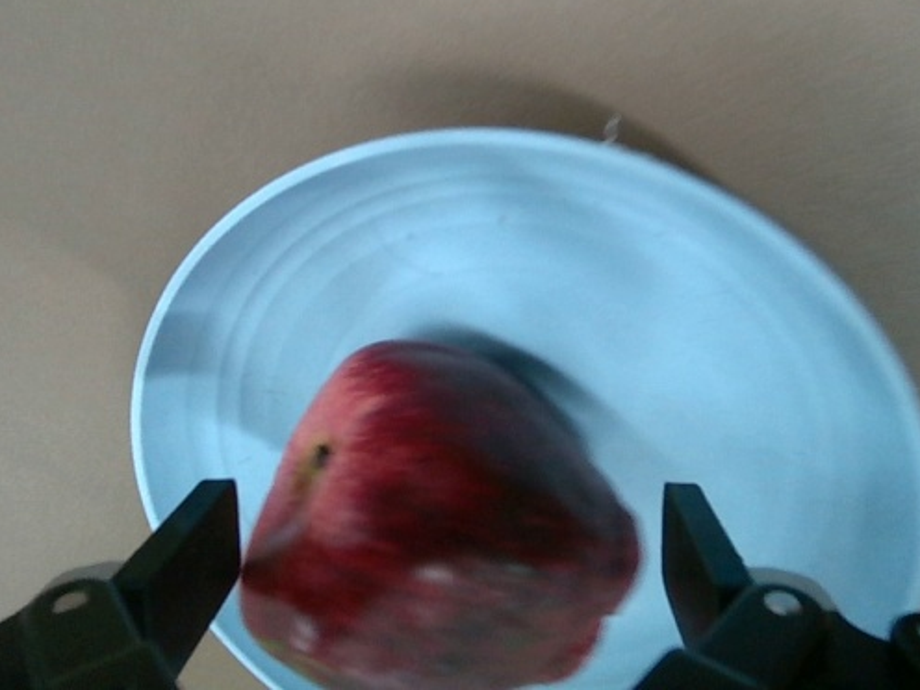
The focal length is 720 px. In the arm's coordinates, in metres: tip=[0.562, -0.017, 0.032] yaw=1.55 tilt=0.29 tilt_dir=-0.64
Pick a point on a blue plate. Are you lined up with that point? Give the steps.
Blue plate: pixel (709, 357)
Going straight down, the gripper lands at: (450, 524)
Error right in the image ≈ 0.058 m
Error up in the image ≈ 0.030 m
Image right, in the arm's axes = (cos(yaw), sin(yaw)) = (cos(1.55), sin(1.55)) = (0.021, 1.000)
Image up, in the arm's axes = (-sin(yaw), cos(yaw)) = (-1.000, 0.021)
Move = error right * image right + error up * image up = 0.058 * (0.021, 1.000) + 0.030 * (-1.000, 0.021) = (-0.029, 0.059) m
Goal = tip + move = (0.562, -0.017) + (-0.029, 0.059) = (0.533, 0.042) m
Distance to move = sqrt((-0.029)^2 + 0.059^2) = 0.066 m
Lined up (within 0.02 m)? 0.066 >= 0.02, so no
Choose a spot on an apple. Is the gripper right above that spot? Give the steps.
Apple: pixel (442, 542)
Going straight down, the gripper lands at: (450, 524)
Error right in the image ≈ 0.005 m
Error up in the image ≈ 0.017 m (measured in the arm's xy plane; from this camera angle, the point appears below the landing spot)
Image right, in the arm's axes = (cos(yaw), sin(yaw)) = (cos(1.55), sin(1.55)) = (0.021, 1.000)
Image up, in the arm's axes = (-sin(yaw), cos(yaw)) = (-1.000, 0.021)
Move = error right * image right + error up * image up = 0.005 * (0.021, 1.000) + 0.017 * (-1.000, 0.021) = (-0.017, 0.005) m
Goal = tip + move = (0.562, -0.017) + (-0.017, 0.005) = (0.545, -0.012) m
Distance to move = sqrt((-0.017)^2 + 0.005^2) = 0.018 m
Lined up (within 0.02 m)? 0.018 < 0.02, so yes
